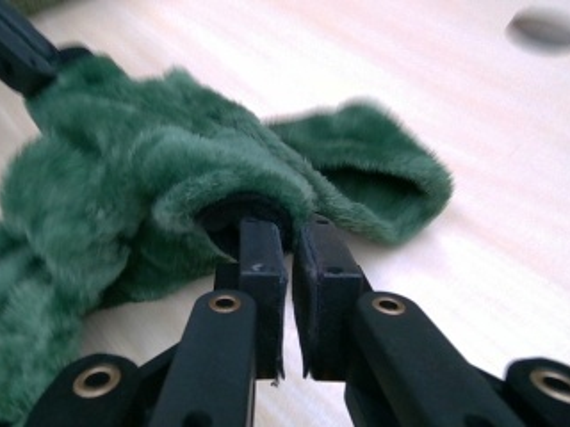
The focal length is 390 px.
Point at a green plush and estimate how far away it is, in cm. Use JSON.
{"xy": [150, 148], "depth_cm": 12.9}
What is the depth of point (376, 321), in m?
0.07
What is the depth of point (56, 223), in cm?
13.9
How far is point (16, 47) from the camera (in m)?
0.18
